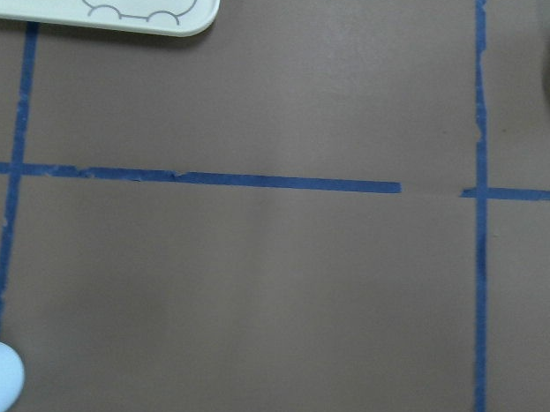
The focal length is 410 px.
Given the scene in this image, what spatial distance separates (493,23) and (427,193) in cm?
17.4

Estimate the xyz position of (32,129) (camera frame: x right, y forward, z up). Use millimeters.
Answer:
(-203, 341, 64)

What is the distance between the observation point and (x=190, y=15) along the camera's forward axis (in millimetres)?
357

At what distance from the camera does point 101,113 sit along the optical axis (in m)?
0.34

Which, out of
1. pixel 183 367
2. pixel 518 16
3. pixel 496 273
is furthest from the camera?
pixel 518 16

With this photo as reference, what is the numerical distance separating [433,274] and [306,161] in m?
0.14

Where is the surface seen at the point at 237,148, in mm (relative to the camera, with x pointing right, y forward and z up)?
(-33, 349, 49)

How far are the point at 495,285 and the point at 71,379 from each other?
35.8 cm

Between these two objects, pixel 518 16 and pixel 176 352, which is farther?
pixel 518 16

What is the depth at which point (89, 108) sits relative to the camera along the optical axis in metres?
0.34

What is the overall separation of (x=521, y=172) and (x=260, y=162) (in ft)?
0.76

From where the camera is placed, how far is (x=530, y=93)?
1.214 feet

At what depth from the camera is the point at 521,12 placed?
378mm

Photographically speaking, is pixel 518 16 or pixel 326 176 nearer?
pixel 326 176

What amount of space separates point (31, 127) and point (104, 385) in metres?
0.22

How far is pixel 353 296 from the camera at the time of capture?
0.34m

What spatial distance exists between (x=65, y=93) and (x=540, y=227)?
427 millimetres

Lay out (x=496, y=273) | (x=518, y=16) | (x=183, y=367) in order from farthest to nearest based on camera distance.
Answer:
(x=518, y=16), (x=496, y=273), (x=183, y=367)

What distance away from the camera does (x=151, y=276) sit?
33.4cm

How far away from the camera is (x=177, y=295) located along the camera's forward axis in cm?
33.4

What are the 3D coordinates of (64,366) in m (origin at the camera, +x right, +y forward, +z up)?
(-0.166, 0.323, -0.127)

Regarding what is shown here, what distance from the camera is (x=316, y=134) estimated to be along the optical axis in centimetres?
35.5

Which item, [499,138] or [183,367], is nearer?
[183,367]
